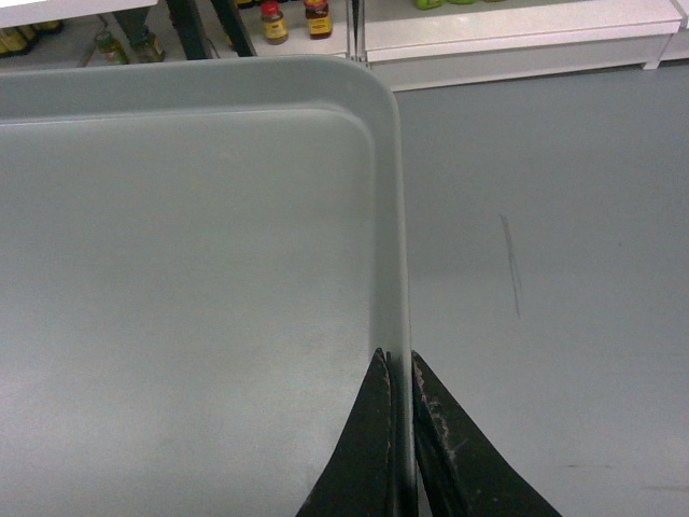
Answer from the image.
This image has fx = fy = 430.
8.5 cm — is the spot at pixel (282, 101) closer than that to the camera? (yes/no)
no
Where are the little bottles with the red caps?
They are on a white shelf at the top of the view.
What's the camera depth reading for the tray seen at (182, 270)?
12.4 cm
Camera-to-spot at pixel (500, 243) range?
108.2 cm
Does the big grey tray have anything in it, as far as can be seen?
No, it looks empty
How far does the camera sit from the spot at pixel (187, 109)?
16.1 cm
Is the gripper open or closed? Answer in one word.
Closed
